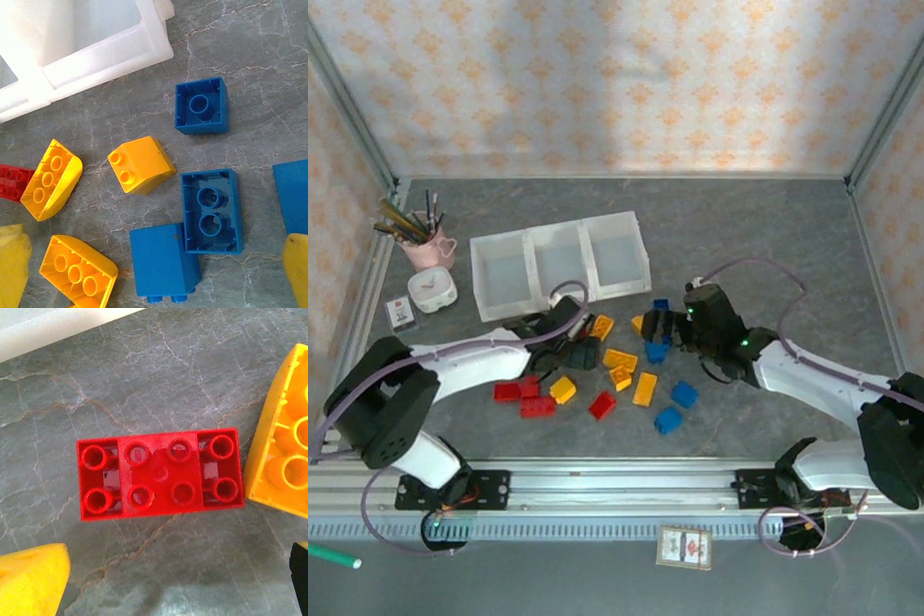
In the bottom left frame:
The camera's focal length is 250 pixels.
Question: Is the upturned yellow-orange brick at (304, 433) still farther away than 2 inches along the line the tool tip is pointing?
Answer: nope

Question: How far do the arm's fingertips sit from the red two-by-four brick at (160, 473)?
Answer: 1.2 inches

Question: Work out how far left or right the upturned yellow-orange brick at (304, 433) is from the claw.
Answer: right by 2.0 inches

